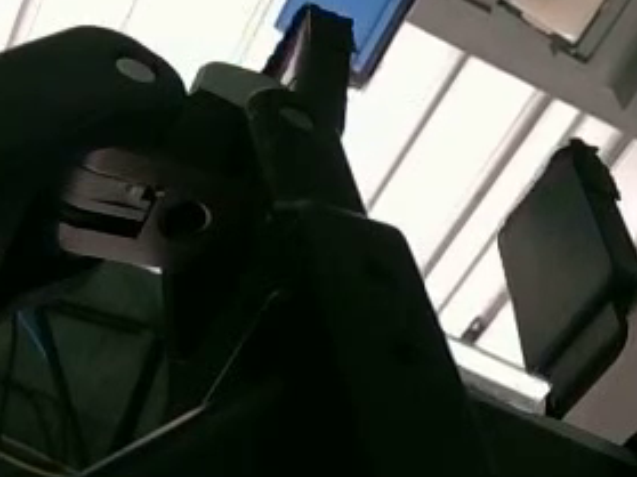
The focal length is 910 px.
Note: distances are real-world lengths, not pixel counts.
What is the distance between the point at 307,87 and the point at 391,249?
0.044 metres

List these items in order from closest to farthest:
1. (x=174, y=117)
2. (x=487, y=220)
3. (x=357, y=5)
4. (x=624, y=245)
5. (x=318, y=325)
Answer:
(x=318, y=325) < (x=174, y=117) < (x=624, y=245) < (x=357, y=5) < (x=487, y=220)

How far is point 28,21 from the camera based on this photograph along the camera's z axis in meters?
0.374

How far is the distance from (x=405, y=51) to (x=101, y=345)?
1.260 metres

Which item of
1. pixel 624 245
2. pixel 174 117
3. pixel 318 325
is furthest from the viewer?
pixel 624 245

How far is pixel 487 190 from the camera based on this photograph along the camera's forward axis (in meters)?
0.395

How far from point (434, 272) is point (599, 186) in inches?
11.15

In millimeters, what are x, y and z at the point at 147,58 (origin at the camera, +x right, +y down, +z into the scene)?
(-20, -21, 108)

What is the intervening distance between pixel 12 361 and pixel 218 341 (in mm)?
1524

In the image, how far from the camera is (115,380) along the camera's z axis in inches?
61.51

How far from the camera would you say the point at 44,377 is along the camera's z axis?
61.59 inches

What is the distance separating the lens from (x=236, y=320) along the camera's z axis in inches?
3.84

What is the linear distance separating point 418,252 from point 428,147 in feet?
0.179

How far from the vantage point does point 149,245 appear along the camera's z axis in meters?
0.105

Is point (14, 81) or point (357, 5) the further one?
point (357, 5)

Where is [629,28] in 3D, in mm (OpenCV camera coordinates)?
(120, -81, 337)

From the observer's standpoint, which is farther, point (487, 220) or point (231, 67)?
point (487, 220)

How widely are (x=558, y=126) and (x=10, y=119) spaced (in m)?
0.315

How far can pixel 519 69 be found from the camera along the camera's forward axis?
13.94 inches

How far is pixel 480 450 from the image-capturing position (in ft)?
0.243

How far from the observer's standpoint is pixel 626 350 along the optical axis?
11.2cm

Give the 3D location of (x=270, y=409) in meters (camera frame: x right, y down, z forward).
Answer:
(-0.004, 0.015, 0.080)

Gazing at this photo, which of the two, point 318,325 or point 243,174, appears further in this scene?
point 243,174
